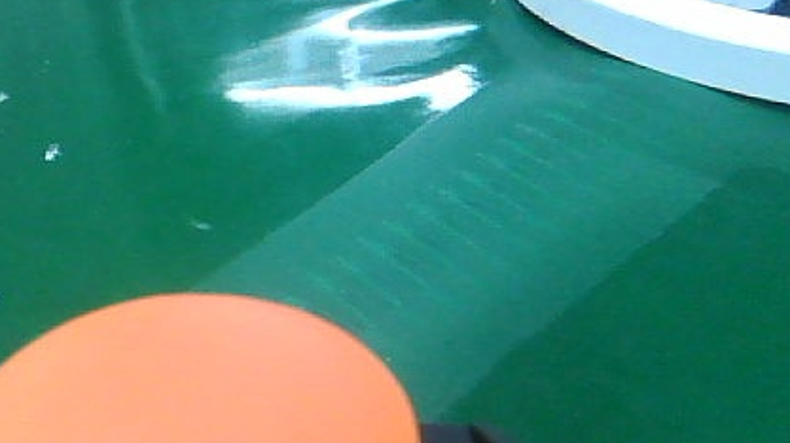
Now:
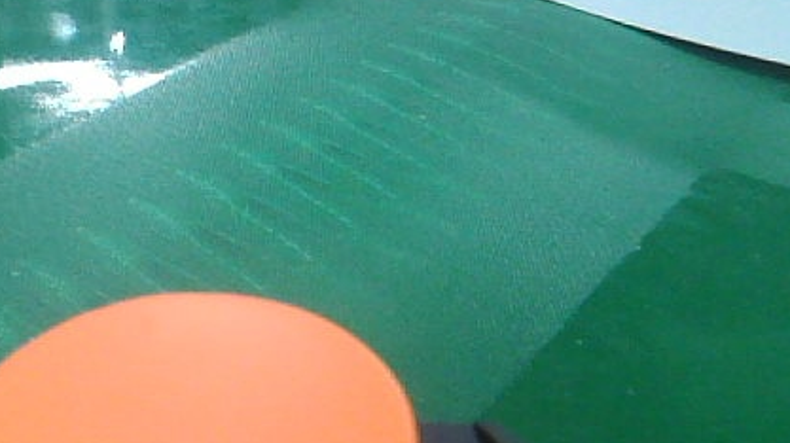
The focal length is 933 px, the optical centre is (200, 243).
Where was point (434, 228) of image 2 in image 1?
[546, 228]
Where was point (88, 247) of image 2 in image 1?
[367, 247]
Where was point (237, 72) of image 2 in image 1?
[442, 139]
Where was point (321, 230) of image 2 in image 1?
[484, 232]
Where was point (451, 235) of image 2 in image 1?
[555, 232]
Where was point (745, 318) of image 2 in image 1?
[706, 270]
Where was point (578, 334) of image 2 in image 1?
[611, 280]
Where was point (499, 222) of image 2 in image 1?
[583, 223]
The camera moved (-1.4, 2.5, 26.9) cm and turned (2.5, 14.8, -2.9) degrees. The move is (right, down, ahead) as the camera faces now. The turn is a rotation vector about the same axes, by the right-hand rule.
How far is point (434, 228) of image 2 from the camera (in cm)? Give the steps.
Match in image 1: (546, 228)
Lens distortion: small
Corrected for the turn = (546, 228) rotated by (-2.5, -14.8, 2.9) degrees = (290, 279)
Disparity in x = 290 − 434 = -144 px
Pixels from centre = 290 − 200 = 90 px
Depth = (focal length × move right − pixels from centre × move ahead) / disparity = (933 × (-1.4) − 90 × 26.9) / (-144) = (-1306.2 − 2421) / (-144) = -3727.2 / (-144) = 25.9 cm
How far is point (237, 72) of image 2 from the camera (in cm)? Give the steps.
Match in image 1: (442, 139)
Lens distortion: small
Corrected for the turn = (442, 139) rotated by (-2.5, -14.8, 2.9) degrees = (199, 189)
Disparity in y = 189 − 72 = 117 px
Pixels from centre = 189 − 243 = -54 px
Depth = (focal length × move down − pixels from centre × move ahead) / disparity = (933 × 2.5 − (-54) × 26.9) / 117 = (2332.5 − (-1452.6)) / 117 = 3785.1 / 117 = 32.4 cm
